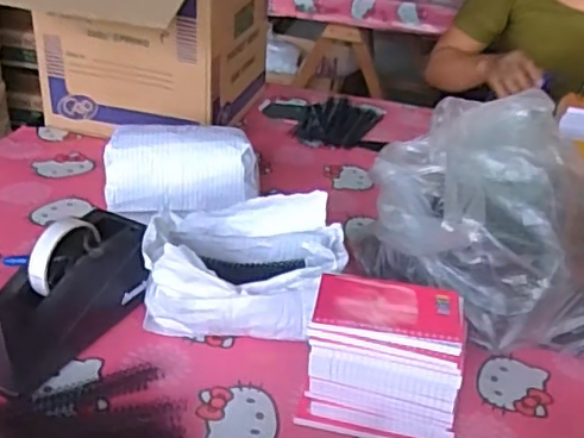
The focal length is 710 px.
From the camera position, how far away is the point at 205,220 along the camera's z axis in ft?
2.56

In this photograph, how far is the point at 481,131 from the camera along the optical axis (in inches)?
30.38

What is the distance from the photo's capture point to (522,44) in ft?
4.47

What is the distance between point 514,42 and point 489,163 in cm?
72.6

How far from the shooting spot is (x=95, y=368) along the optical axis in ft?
2.32

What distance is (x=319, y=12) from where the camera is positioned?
2.34m

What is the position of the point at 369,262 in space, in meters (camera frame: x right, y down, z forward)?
(0.092, 0.051, 0.833)

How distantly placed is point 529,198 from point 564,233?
49 millimetres

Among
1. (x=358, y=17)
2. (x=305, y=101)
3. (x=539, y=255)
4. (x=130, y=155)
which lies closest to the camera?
(x=539, y=255)

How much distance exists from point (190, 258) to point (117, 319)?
15.0 centimetres

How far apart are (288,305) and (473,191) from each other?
0.22 meters

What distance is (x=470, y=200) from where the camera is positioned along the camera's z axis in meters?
0.67

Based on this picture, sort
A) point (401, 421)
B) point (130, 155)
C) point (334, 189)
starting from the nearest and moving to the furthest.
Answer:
point (401, 421) → point (130, 155) → point (334, 189)

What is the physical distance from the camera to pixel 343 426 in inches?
25.42

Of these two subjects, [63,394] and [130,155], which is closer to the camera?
[63,394]

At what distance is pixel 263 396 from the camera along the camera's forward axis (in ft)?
2.24

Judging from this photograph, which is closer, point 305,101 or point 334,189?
point 334,189

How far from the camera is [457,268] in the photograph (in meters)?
0.70

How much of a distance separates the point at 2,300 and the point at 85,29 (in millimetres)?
562

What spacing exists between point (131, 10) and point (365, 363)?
852 millimetres

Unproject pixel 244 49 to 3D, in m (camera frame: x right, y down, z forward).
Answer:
(-0.081, -0.289, 1.207)

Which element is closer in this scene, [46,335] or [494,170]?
[46,335]

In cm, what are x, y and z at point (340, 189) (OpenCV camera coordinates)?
(7.3, -4.4, 105.4)
